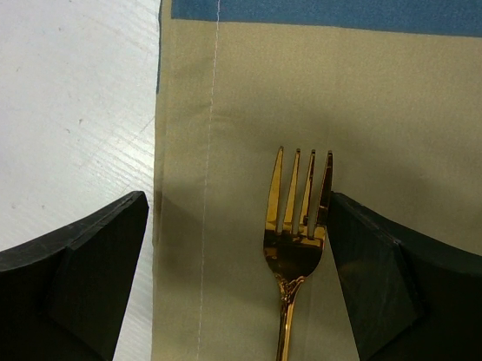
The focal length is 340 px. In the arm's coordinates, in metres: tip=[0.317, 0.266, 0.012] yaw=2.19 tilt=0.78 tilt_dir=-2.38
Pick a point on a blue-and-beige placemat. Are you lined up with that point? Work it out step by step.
Blue-and-beige placemat: at (247, 83)
Going straight down, the gripper lands at: (235, 197)
Error right in the image ≈ 0.005 m
Error up in the image ≈ 0.050 m
Image right, in the arm's axes = (cos(yaw), sin(yaw)) = (cos(2.19), sin(2.19)) = (-0.580, 0.814)
Image up, in the arm's axes = (-sin(yaw), cos(yaw)) = (-0.814, -0.580)
Move = error right × image right + error up × image up = 0.005 × (-0.580, 0.814) + 0.050 × (-0.814, -0.580) = (-0.044, -0.025) m
New position = tip + move = (0.317, 0.266) + (-0.044, -0.025) = (0.273, 0.241) m
Length of the move = √((-0.044)² + (-0.025)²) = 0.051 m
Lined up (within 0.02 m)? 0.051 ≥ 0.02, so no
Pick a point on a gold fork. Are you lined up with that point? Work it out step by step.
Gold fork: at (293, 232)
Going straight down, the gripper lands at: (235, 197)
Error right in the image ≈ 0.026 m
Error up in the image ≈ -0.014 m
Image right, in the arm's axes = (cos(yaw), sin(yaw)) = (cos(2.19), sin(2.19)) = (-0.580, 0.814)
Image up, in the arm's axes = (-sin(yaw), cos(yaw)) = (-0.814, -0.580)
Move = error right × image right + error up × image up = 0.026 × (-0.580, 0.814) + (-0.014) × (-0.814, -0.580) = (-0.004, 0.029) m
New position = tip + move = (0.317, 0.266) + (-0.004, 0.029) = (0.313, 0.295) m
Length of the move = √((-0.004)² + 0.029²) = 0.029 m
Lined up (within 0.02 m)? 0.029 ≥ 0.02, so no
